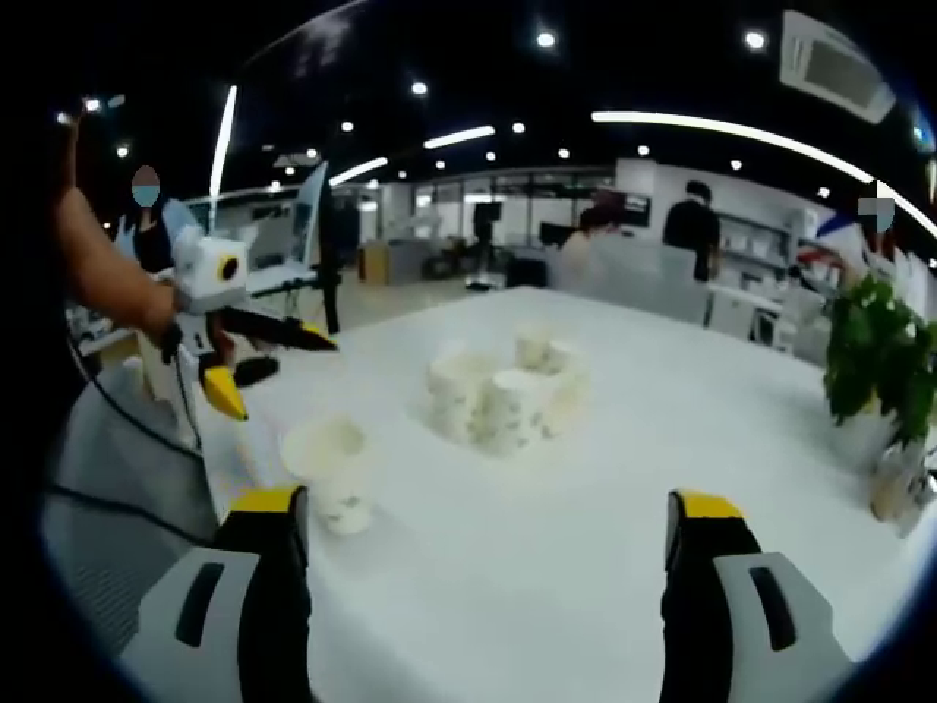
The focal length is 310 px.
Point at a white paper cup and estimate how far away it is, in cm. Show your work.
Location: (513, 418)
Edge pixels: (485, 409), (542, 416)
Span in the image = sqrt((542 - 485)^2 + (416 - 409)^2) = 57 px
Physical span ≈ 6.1 cm
Depth = focal length * physical span / span in the image = 310 * 6.1 / 57 = 33.2 cm
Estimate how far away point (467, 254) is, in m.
5.470
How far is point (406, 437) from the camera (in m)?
0.354
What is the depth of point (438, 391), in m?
0.341
